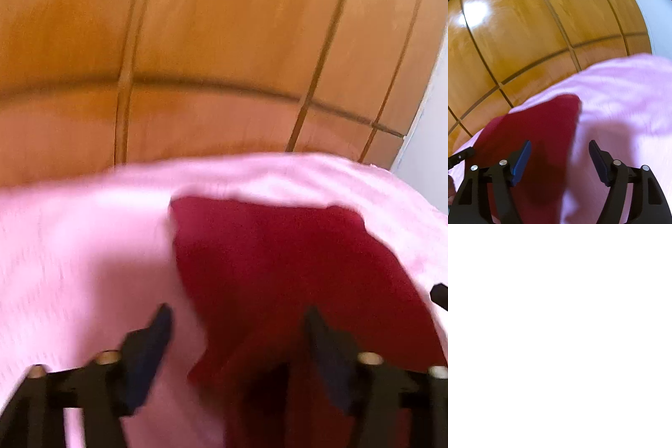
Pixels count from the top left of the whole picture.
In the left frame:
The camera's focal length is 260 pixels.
Guess how far point x=401, y=94 is from the lens. Use mm. No need to be exact.
678 millimeters.

which one closer to camera, point x=106, y=86 or the pink cloth seen at x=28, y=266?
The pink cloth seen at x=28, y=266.

camera to point x=96, y=60 longer than camera to point x=179, y=295? Reply YES or NO.
YES.

I'm wondering how far point x=179, y=295 is from the pink cloth seen at x=28, y=266. Use mm. No need to be exact.
151 millimeters.

Tell me the distance from the viewpoint to point x=67, y=309. Use mm. No need to be exact.
171 millimeters.

Which sits further from the lens, point x=201, y=217 or point x=425, y=276?
Point x=425, y=276.

I'd like to know the distance between point x=106, y=86 and point x=67, y=309. Use mm. No need to be exact.
293 millimeters.

